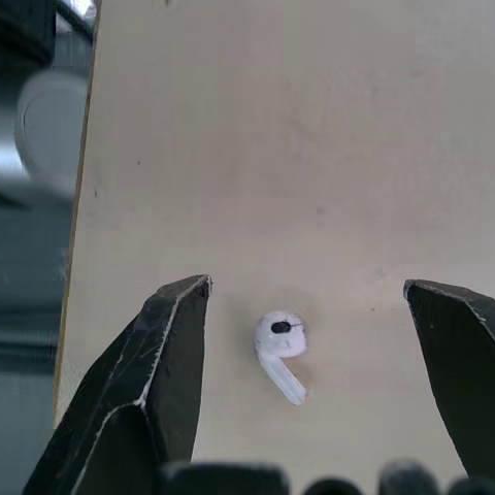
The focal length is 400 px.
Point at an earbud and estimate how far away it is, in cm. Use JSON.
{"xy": [279, 337], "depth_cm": 12.9}
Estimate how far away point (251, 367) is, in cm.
12.8
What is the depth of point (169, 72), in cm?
12.9
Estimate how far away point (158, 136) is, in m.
0.129
